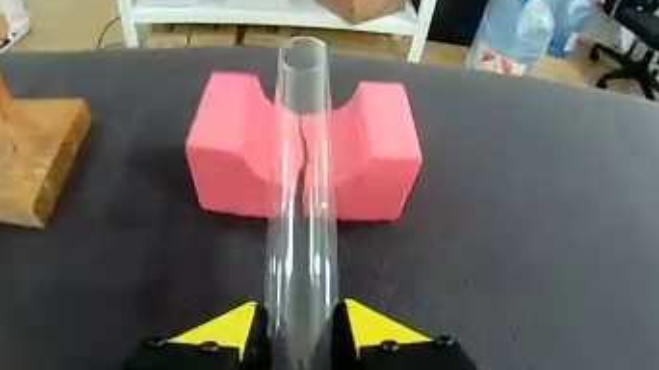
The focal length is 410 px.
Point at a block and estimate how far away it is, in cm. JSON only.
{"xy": [232, 141], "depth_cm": 14.0}
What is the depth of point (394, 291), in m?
0.15
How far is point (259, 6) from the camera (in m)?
1.39
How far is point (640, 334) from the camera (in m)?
0.13
